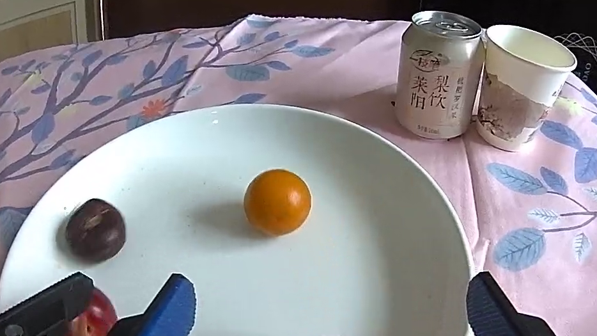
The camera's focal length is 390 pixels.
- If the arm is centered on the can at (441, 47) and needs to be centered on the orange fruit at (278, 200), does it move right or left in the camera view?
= left
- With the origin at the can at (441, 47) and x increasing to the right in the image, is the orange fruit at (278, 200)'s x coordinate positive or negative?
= negative
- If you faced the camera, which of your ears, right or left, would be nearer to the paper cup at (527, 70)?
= left
